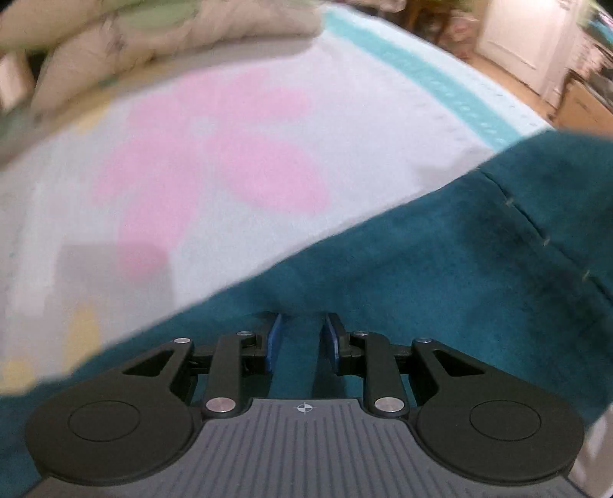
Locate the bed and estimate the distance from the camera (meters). (x=238, y=126), 0.20 metres
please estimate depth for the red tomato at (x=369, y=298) I don't see a red tomato.
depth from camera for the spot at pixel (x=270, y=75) The z-distance from the camera to the spot at pixel (x=270, y=75) is 0.26 metres.
